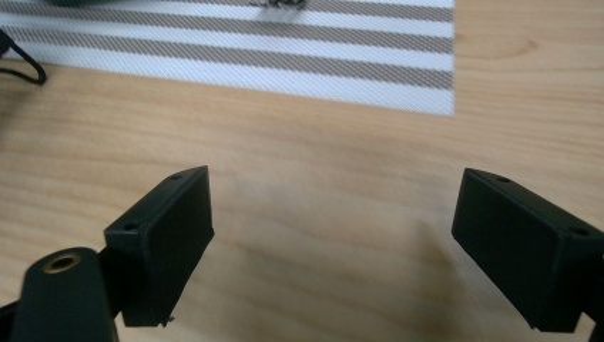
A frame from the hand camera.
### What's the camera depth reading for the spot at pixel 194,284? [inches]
Close to 4.4 in.

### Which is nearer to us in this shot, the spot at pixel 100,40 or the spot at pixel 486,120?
the spot at pixel 486,120

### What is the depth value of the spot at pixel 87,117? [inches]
Around 6.0 in.

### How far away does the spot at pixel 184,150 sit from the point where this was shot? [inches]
Roughly 5.4 in.

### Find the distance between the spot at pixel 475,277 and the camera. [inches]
Around 4.1 in.

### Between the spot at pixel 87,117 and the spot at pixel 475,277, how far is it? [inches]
Around 7.2 in, point to point.

